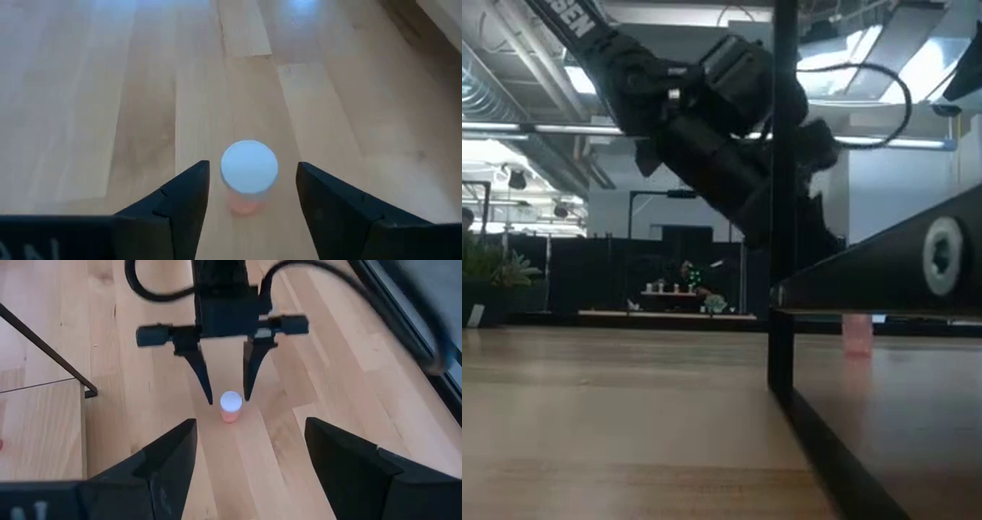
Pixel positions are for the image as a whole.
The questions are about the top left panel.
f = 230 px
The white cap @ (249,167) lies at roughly ten centimetres from the camera.
